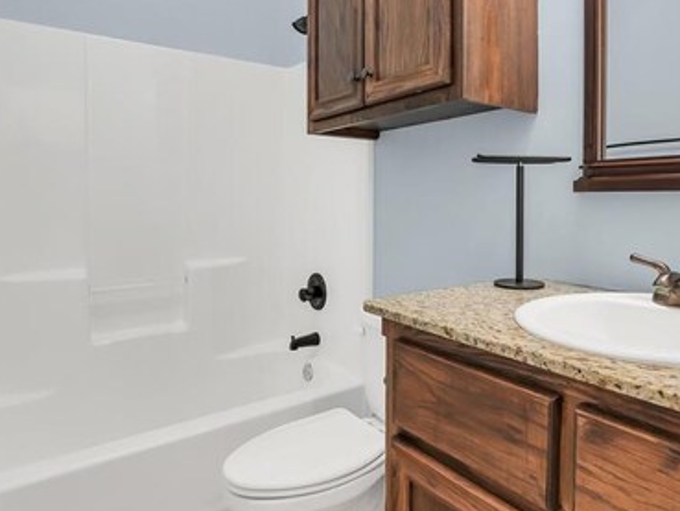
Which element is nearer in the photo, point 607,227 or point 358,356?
point 607,227

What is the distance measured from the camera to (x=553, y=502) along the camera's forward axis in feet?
2.34

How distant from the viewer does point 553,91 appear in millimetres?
1210

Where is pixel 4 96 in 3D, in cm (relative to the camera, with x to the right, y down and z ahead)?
(-130, -64, 212)

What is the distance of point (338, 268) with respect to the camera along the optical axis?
2.24m

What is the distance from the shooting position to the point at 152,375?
2.47 metres

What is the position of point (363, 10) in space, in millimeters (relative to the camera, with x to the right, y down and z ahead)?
(74, -713, 1358)

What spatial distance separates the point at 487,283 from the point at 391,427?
0.48m

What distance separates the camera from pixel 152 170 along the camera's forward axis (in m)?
2.39

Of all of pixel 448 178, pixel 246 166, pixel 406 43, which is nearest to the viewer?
pixel 406 43

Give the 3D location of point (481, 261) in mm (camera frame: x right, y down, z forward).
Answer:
(452, 14, 1489)

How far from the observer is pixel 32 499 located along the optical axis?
1628 millimetres

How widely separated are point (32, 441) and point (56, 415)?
110 mm

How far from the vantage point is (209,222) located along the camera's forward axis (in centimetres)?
256

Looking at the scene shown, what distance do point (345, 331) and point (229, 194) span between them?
37.4 inches

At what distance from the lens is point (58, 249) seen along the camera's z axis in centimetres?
225

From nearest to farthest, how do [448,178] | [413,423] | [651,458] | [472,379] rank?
1. [651,458]
2. [472,379]
3. [413,423]
4. [448,178]

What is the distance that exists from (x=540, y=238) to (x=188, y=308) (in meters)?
1.79

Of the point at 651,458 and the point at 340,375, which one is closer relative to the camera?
the point at 651,458

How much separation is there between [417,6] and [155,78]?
5.12ft

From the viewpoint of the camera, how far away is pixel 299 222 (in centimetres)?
254

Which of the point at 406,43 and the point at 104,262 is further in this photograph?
the point at 104,262

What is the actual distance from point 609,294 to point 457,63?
63cm
